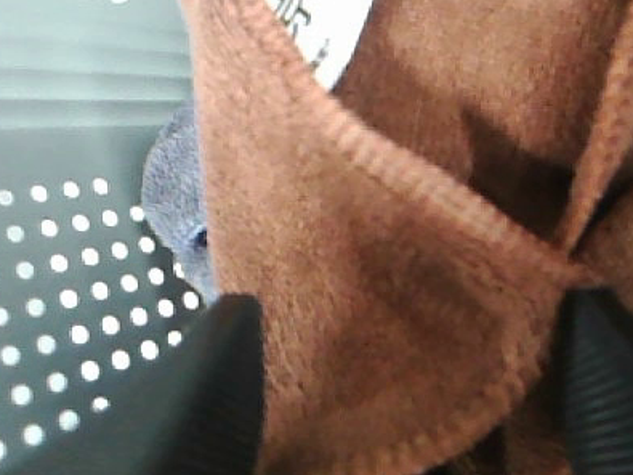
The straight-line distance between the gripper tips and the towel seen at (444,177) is 1 inch.
